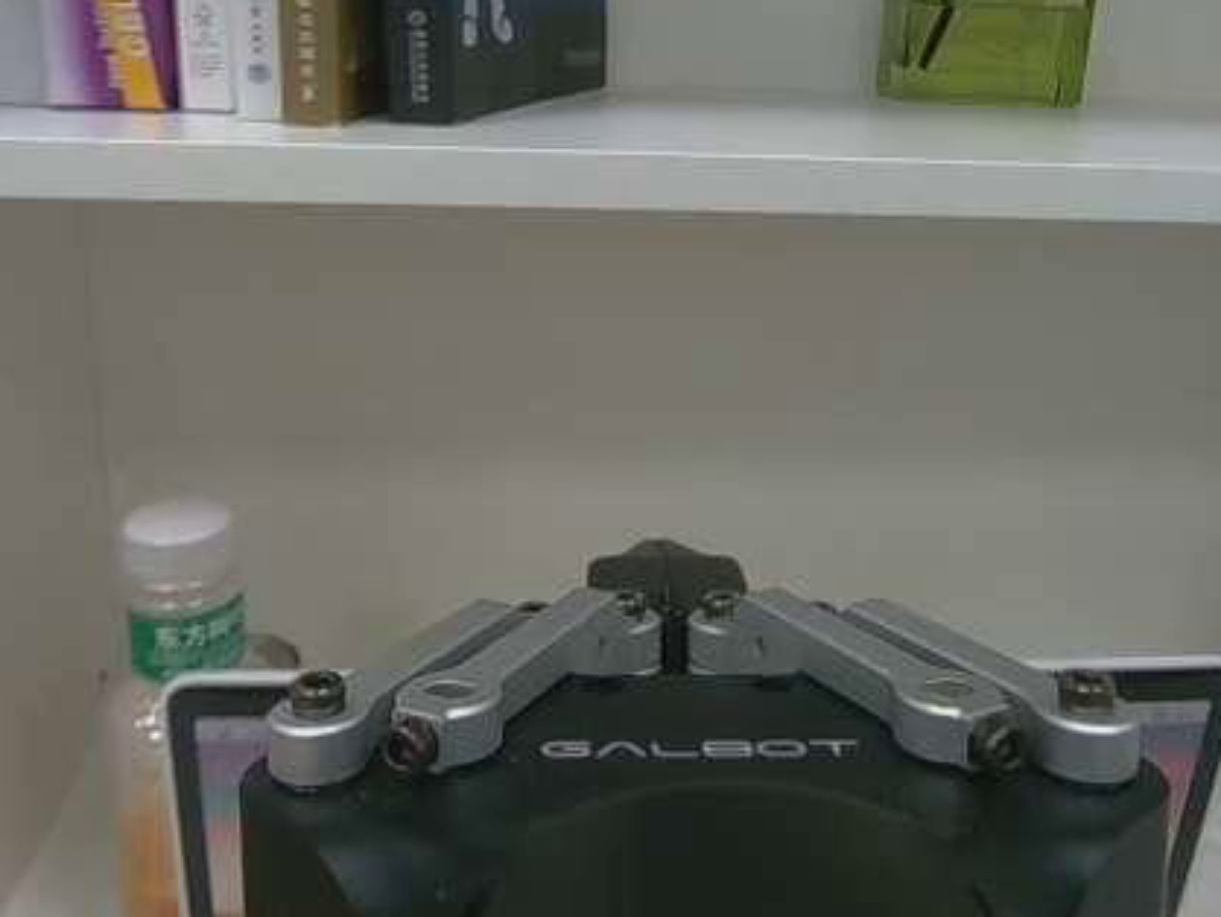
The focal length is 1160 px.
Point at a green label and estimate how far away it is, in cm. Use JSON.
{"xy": [173, 646], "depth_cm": 40.0}
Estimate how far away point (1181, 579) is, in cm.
67.6
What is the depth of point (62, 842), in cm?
52.5
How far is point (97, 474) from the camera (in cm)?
59.3
